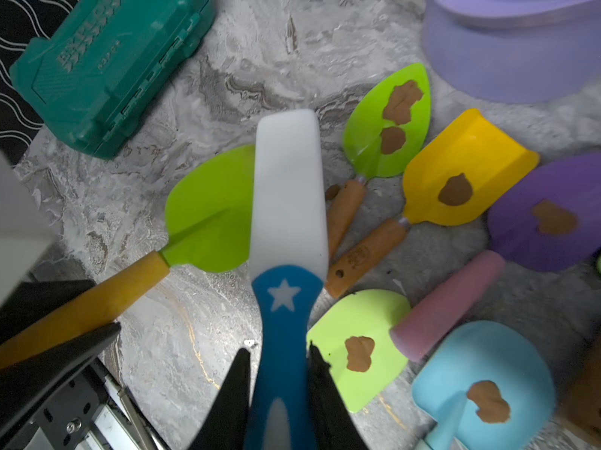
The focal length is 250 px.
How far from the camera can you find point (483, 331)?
0.20 metres

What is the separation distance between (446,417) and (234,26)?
436mm

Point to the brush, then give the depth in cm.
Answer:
(287, 195), 11.6 cm

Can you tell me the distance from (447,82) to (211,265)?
26.4cm

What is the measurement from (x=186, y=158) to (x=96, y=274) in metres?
0.17

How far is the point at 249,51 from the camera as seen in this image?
0.993 ft

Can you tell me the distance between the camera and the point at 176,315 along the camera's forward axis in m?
0.26

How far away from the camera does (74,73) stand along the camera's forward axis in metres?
0.27

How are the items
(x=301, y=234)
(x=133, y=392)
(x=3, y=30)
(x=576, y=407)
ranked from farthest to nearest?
1. (x=3, y=30)
2. (x=133, y=392)
3. (x=576, y=407)
4. (x=301, y=234)

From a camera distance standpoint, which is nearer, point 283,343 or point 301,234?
point 283,343

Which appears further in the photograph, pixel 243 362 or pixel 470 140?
pixel 470 140

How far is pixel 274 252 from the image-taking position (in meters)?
0.10

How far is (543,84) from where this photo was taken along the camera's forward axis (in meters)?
0.21

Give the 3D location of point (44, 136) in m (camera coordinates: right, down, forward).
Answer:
(-0.381, -0.123, 0.338)

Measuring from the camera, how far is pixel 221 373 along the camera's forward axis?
9.46 inches

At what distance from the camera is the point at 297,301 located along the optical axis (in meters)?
0.09

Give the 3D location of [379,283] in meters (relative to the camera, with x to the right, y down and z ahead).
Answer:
(0.069, 0.048, 0.233)

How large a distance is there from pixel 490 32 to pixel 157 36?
1.034ft
